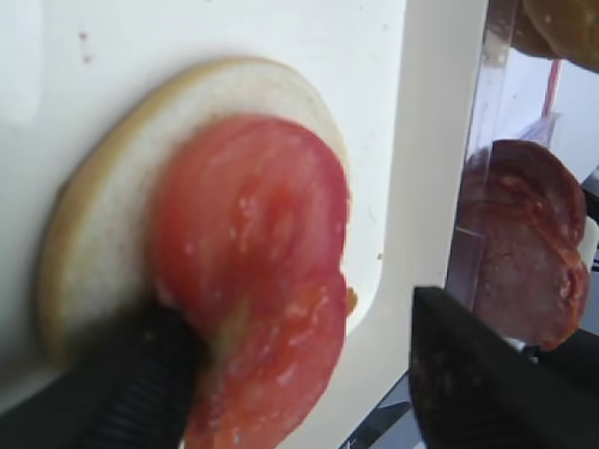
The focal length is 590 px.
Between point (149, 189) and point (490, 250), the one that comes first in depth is point (149, 189).
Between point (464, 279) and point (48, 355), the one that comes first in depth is point (48, 355).
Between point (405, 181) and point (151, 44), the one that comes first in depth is point (151, 44).
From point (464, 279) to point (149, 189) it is sixteen centimetres.
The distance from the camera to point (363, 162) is twenty centimetres.
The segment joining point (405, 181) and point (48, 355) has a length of fourteen centimetres.
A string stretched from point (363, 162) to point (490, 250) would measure seven centimetres.
